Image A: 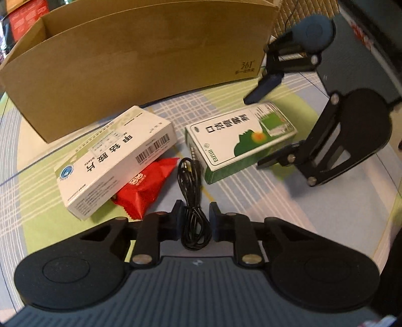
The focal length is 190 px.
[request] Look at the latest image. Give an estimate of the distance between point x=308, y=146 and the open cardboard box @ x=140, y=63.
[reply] 178 mm.
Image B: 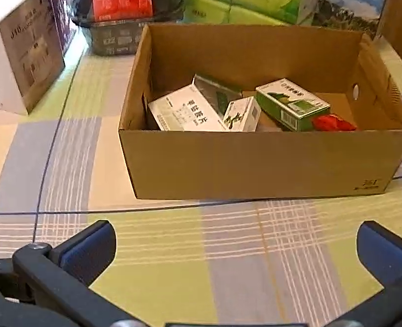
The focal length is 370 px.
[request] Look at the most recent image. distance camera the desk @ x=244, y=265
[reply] 417 mm.
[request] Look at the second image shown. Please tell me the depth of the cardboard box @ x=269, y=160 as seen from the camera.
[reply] 404 mm.
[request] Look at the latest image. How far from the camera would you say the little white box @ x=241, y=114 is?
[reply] 486 mm.
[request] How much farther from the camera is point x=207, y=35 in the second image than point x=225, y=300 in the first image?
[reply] 475 mm.
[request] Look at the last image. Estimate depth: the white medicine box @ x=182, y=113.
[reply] 472 mm.
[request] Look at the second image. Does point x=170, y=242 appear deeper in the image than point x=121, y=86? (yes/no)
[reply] No.
